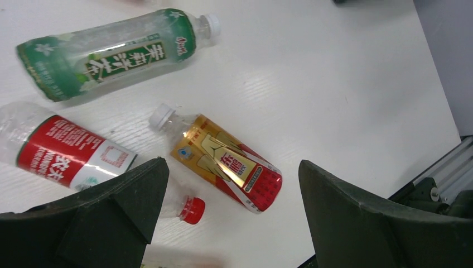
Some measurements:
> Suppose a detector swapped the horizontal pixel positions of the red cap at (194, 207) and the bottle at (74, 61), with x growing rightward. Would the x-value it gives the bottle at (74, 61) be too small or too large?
too large
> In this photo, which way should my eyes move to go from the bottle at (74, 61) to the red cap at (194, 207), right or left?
right
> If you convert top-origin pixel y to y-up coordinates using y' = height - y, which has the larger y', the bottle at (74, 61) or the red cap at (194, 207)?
the bottle
